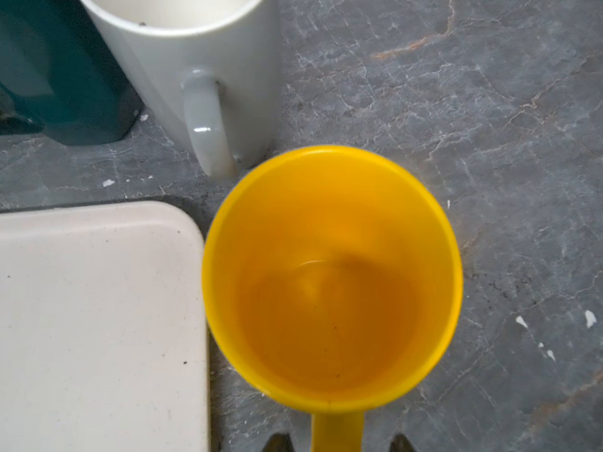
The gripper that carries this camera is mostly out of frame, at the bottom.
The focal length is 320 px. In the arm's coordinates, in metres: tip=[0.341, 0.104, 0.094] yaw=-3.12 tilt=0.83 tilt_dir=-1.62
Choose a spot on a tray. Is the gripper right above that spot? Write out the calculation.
Tray: pixel (50, 350)
Going straight down, the gripper lands at: (344, 448)
Gap right in the image ≈ -0.152 m
Gap up in the image ≈ 0.034 m
Image right, in the arm's axes = (cos(yaw), sin(yaw)) = (cos(-3.12), sin(-3.12)) = (-1.000, -0.022)
Image up, in the arm's axes = (-sin(yaw), cos(yaw)) = (0.022, -1.000)
Move = gap right * image right + gap up * image up = -0.152 * (-1.000, -0.022) + 0.034 * (0.022, -1.000) = (0.153, -0.031) m
New position = tip + move = (0.341, 0.104) + (0.153, -0.031) = (0.494, 0.073) m
Distance to move = sqrt(0.153^2 + (-0.031)^2) = 0.156 m
Lined up (within 0.02 m)? 0.156 >= 0.02, so no
